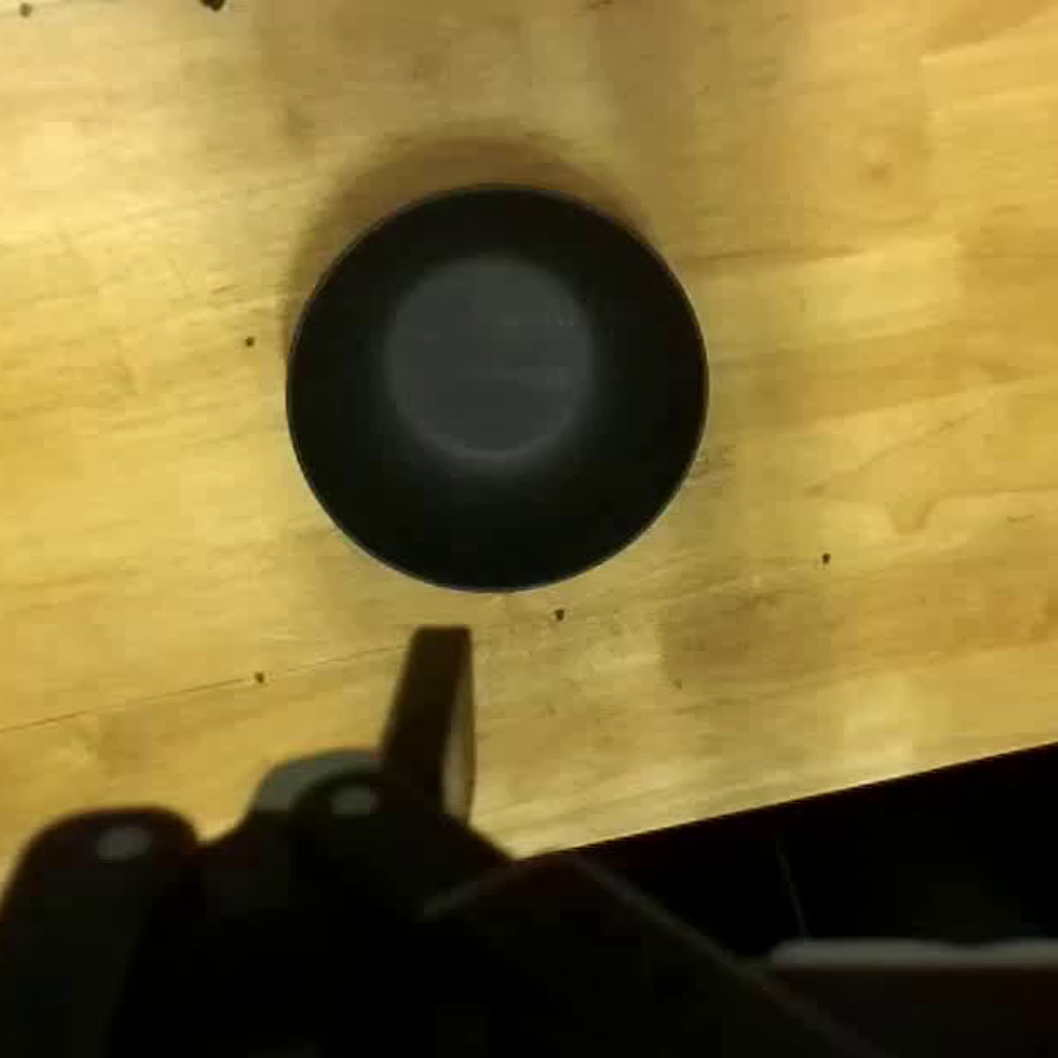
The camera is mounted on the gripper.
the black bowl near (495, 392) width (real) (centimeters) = 17
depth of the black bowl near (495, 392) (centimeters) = 54
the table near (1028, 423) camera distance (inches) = 23
